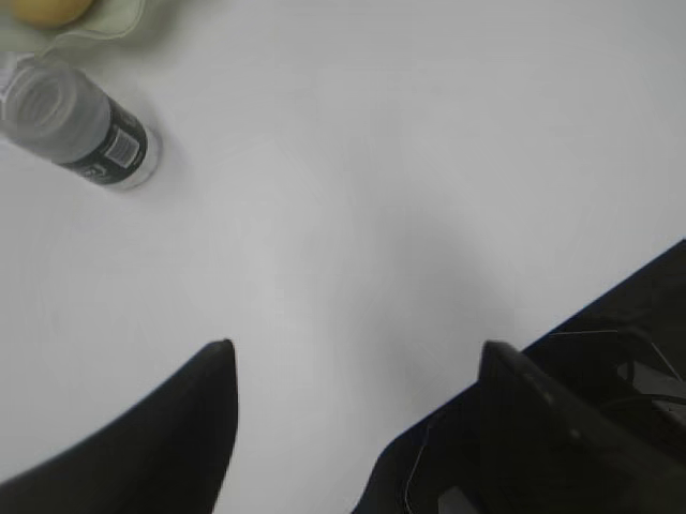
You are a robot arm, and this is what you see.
So is the point at column 266, row 96 further from the camera than 30 centimeters, would you say?
[1] Yes [2] No
[1] Yes
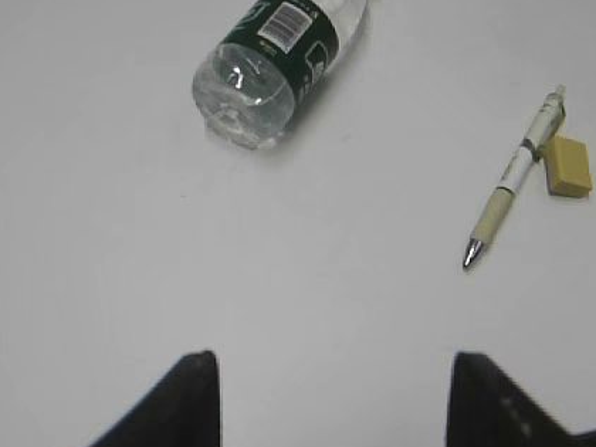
So is the point at column 241, row 206 further from the camera than 20 centimeters, would you say?
[1] Yes [2] No
[1] Yes
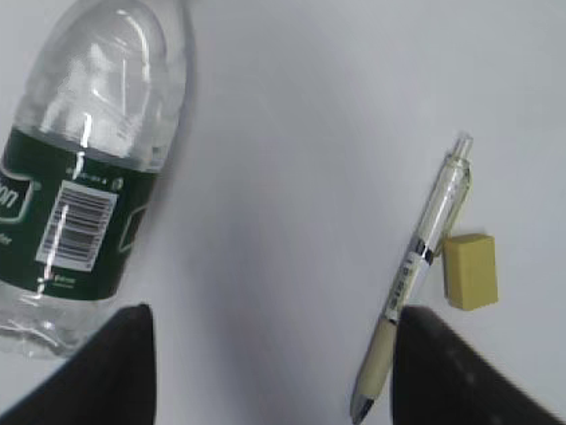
So is the point at column 278, row 347 further from the camera than 20 centimeters, would you say?
[1] Yes [2] No
[1] Yes
